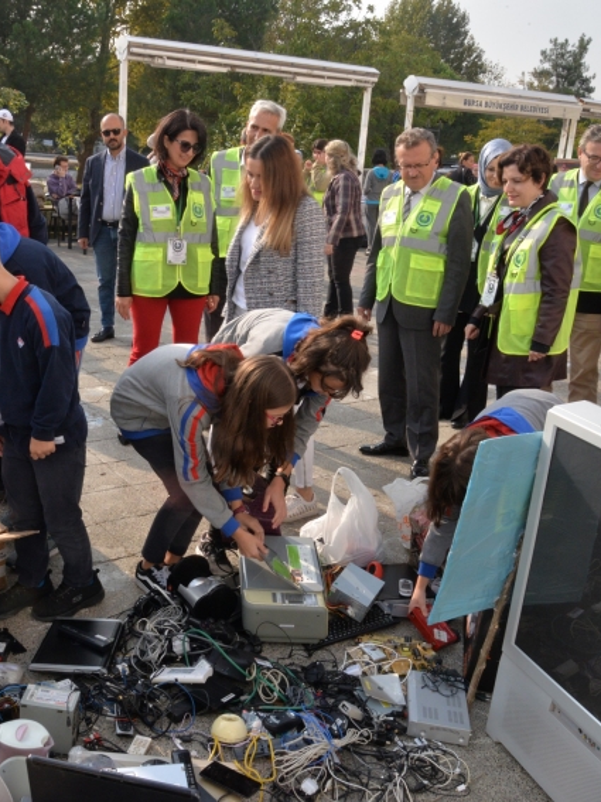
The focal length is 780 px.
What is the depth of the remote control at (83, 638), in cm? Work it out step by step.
Edge pixels: (56, 621), (111, 649)
True size across the view ≈ 22.5 cm
Size in pixels = √((111 − 56)² + (649 − 621)²) = 62 px
Distance = focal length × true size ÷ size in pixels = 780 × 22.5 ÷ 62 = 283.1 cm
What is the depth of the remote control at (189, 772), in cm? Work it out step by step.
Edge pixels: (179, 749), (190, 790)
True size across the view ≈ 11.7 cm
Size in pixels = √((190 − 179)² + (790 − 749)²) = 42 px
Distance = focal length × true size ÷ size in pixels = 780 × 11.7 ÷ 42 = 217.3 cm
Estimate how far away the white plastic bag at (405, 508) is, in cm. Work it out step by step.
Edge pixels: (404, 478), (405, 549)
True size across the view ≈ 35.1 cm
Size in pixels = √((405 − 404)² + (549 − 478)²) = 71 px
Distance = focal length × true size ÷ size in pixels = 780 × 35.1 ÷ 71 = 385.6 cm
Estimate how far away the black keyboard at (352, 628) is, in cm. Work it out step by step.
Edge pixels: (305, 650), (400, 618)
True size across the view ≈ 40.2 cm
Size in pixels = √((400 − 305)² + (650 − 618)²) = 100 px
Distance = focal length × true size ÷ size in pixels = 780 × 40.2 ÷ 100 = 313.6 cm
